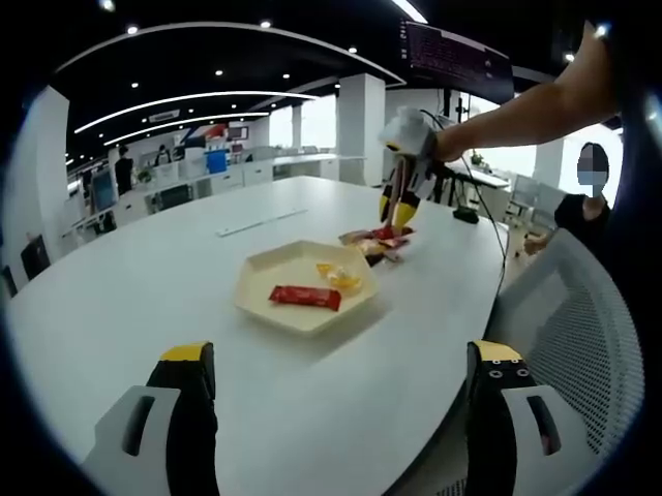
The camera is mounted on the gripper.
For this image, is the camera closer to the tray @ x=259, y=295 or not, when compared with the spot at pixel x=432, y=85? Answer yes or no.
yes
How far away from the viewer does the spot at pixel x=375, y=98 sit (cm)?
363.6 centimeters
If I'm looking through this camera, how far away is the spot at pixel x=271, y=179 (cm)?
266.2 centimeters
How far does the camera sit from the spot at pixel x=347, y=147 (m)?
4.155 meters
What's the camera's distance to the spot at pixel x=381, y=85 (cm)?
359.2 centimeters
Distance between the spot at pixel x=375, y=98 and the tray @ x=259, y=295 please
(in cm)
469.0 centimeters
